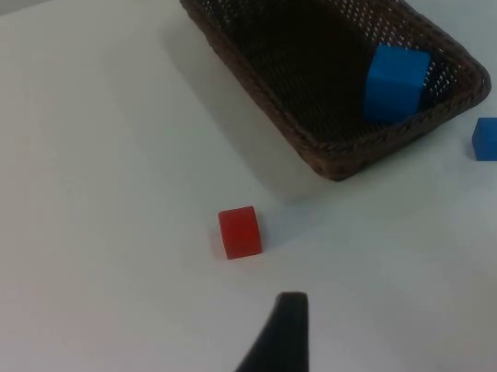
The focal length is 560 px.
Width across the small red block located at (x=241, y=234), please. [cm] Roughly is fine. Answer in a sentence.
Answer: From the image, the width of the small red block located at (x=241, y=234) is estimated at 3 centimeters.
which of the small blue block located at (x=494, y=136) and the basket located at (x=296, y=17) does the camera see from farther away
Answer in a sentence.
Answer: Looking at the small blue block located at (x=494, y=136) and the basket located at (x=296, y=17), the one further back is the basket.
